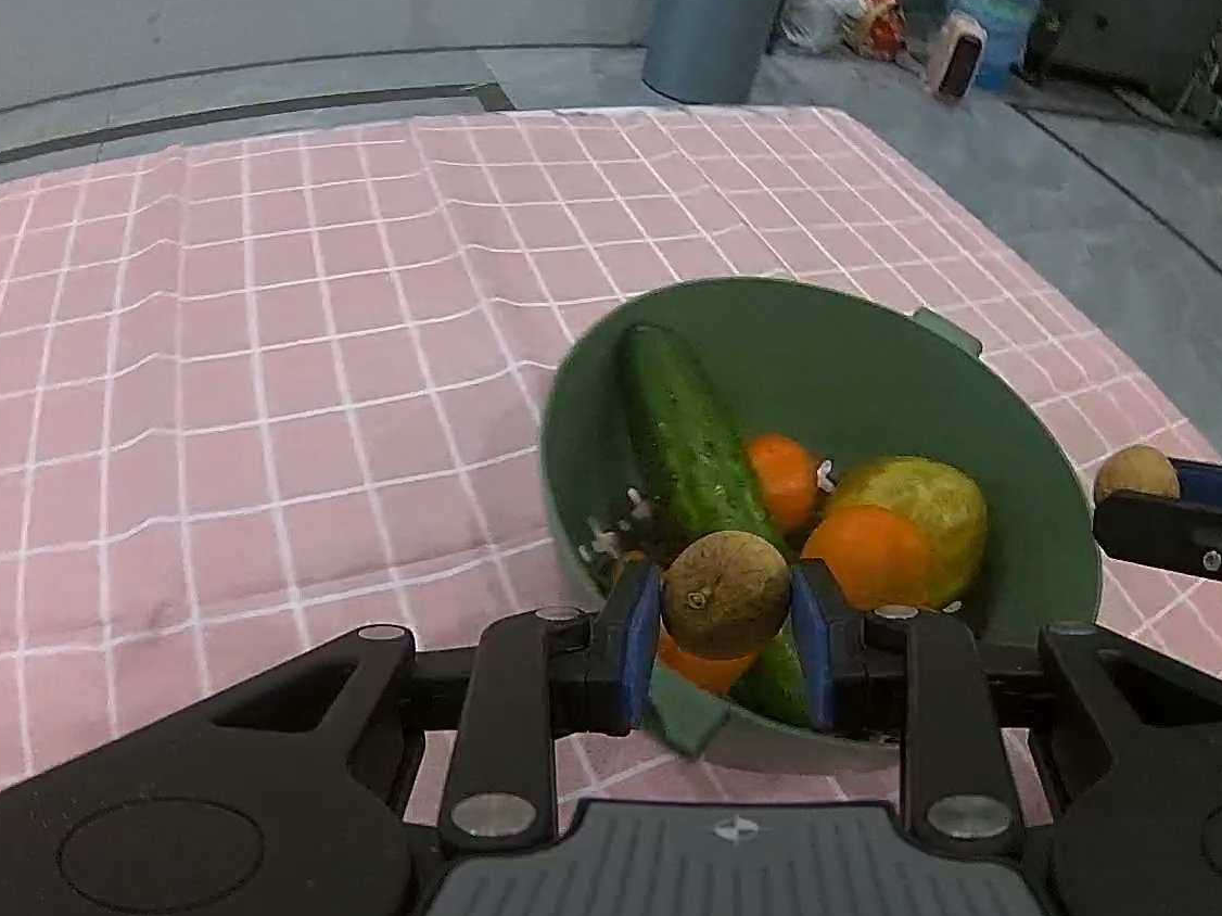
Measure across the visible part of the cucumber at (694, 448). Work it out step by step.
Physical size ≈ 3.6 cm
Edges: (641, 472), (737, 430)
Size in pixels = √((737 - 641)² + (472 - 430)²) = 105 px
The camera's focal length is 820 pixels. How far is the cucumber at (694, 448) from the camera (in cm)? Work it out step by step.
Distance = focal length × physical size / size in pixels = 820 × 3.6 / 105 = 28.1 cm
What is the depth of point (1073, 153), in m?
2.129
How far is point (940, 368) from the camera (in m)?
0.329
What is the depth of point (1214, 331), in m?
1.563
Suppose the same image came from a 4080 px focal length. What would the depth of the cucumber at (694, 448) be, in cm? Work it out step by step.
Distance = focal length × physical size / size in pixels = 4080 × 3.6 / 105 = 139.9 cm
